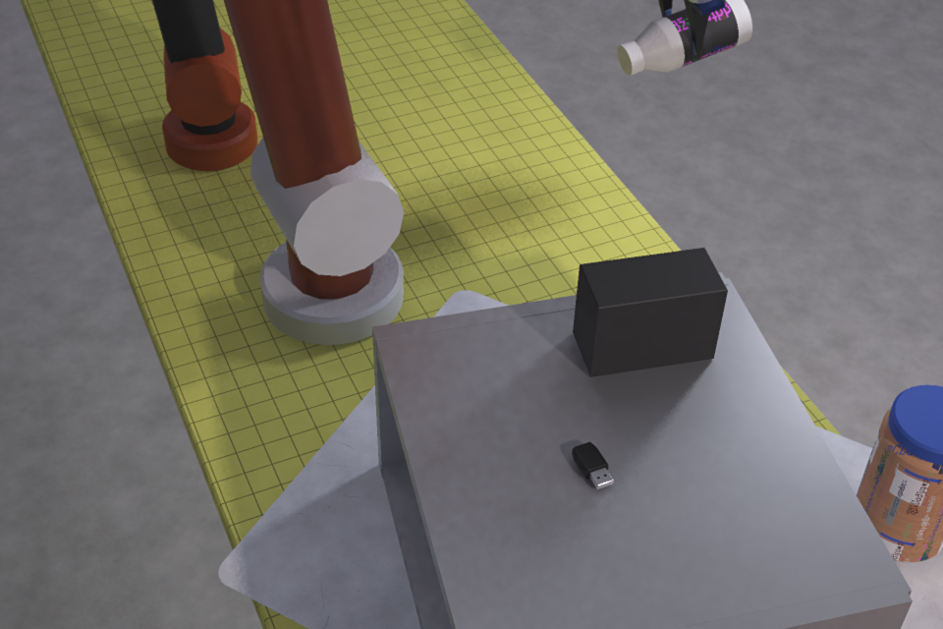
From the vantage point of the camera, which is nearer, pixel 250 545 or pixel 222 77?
pixel 250 545

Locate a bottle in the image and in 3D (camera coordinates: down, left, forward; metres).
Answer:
[676,42], at (-0.254, -0.192, 1.211)

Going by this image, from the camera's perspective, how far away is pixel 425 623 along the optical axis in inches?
38.04

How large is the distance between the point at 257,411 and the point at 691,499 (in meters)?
0.432

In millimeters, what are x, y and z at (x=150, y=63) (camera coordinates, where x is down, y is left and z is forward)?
(-299, 382, 1539)

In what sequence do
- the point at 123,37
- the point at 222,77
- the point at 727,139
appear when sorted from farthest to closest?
the point at 727,139, the point at 123,37, the point at 222,77

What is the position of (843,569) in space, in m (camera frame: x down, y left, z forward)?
(0.164, -0.239, 0.830)

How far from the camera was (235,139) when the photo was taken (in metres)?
1.375

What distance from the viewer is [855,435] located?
2.338m

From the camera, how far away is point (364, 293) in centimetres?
120.0

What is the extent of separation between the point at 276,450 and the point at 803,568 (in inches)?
18.55

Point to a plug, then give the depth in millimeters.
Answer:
(592, 464), 877 millimeters

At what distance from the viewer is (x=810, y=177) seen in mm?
2896

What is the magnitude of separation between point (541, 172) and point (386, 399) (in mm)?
458

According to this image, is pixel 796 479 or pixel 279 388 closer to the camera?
pixel 796 479

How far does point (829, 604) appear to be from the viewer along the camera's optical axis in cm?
81.0

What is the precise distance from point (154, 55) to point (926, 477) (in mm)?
1027

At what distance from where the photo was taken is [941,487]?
3.154 feet

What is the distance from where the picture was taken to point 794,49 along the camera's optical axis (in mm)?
3284
